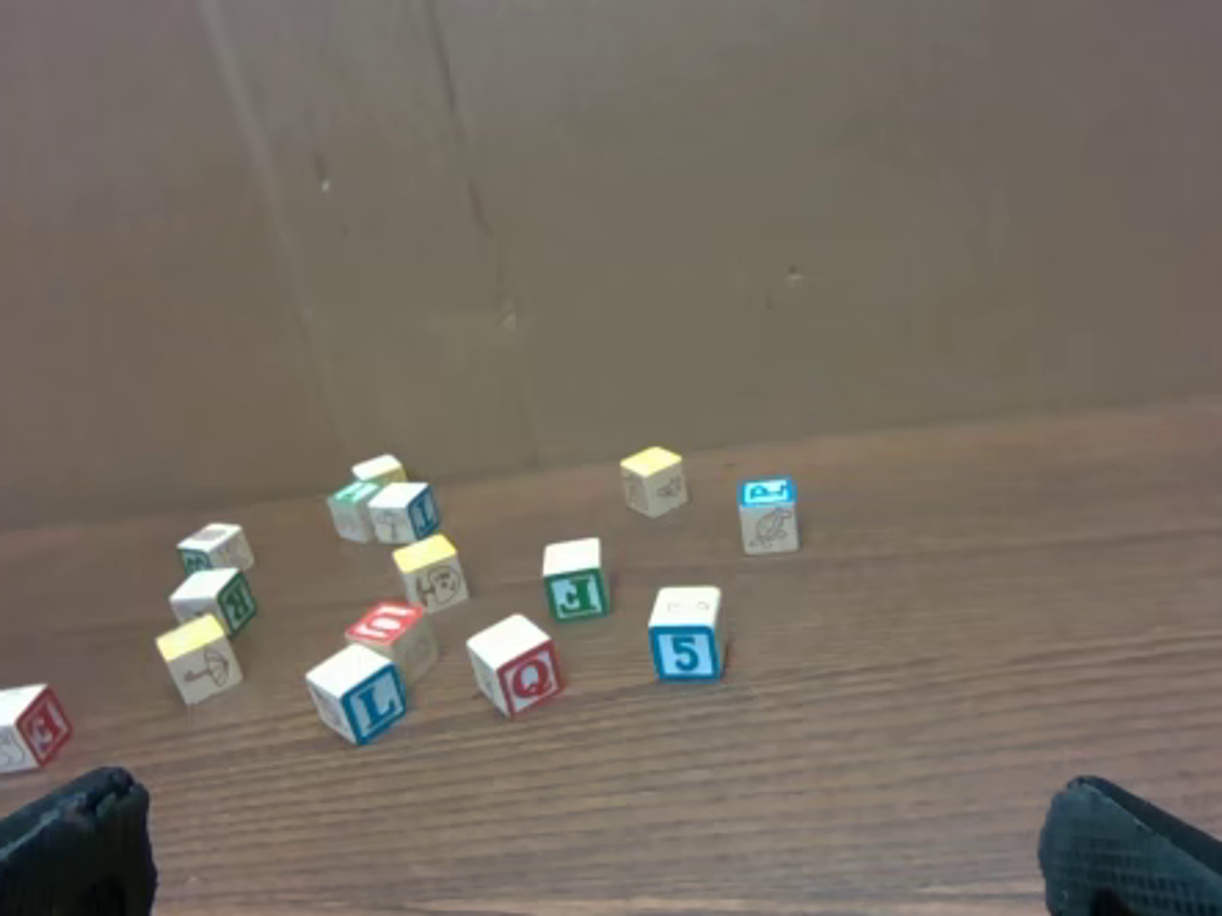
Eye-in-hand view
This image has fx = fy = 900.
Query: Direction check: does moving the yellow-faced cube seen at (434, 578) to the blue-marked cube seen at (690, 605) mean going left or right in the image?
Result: Right
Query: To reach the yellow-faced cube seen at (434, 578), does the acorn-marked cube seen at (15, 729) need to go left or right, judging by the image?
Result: Right
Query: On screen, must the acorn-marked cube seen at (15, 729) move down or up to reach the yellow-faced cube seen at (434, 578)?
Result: Up
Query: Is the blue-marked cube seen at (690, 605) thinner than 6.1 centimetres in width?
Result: Yes
